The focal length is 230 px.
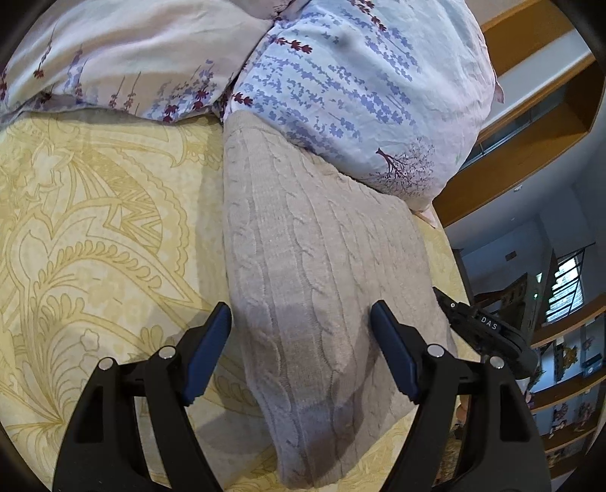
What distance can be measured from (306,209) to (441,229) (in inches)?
19.95

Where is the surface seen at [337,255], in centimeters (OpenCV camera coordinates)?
(1.8, 0.4, 12.1)

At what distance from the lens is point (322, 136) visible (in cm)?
19.4

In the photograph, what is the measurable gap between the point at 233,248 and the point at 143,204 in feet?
0.229

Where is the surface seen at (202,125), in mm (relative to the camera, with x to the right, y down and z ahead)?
(-87, -107, 171)

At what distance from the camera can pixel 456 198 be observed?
1329 mm

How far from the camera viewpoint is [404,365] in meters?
0.074

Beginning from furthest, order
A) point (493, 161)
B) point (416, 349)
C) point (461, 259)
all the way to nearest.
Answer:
point (461, 259)
point (493, 161)
point (416, 349)

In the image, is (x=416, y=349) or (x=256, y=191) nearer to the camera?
(x=416, y=349)

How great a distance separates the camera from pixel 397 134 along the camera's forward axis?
8.51 inches

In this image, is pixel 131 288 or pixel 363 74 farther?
pixel 363 74

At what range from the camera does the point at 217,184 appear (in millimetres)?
159

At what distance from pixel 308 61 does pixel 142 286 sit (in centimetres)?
20.2

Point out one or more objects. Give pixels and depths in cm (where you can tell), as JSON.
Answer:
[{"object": "beige cable-knit garment", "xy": [311, 288]}, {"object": "flowered pillow", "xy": [360, 95], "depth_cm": 17.7}, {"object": "yellow bedspread", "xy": [95, 235]}]

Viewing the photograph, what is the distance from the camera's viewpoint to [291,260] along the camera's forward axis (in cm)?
10.6

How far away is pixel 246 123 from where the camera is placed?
156mm

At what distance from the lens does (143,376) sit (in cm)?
6.0

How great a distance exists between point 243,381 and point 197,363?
56mm
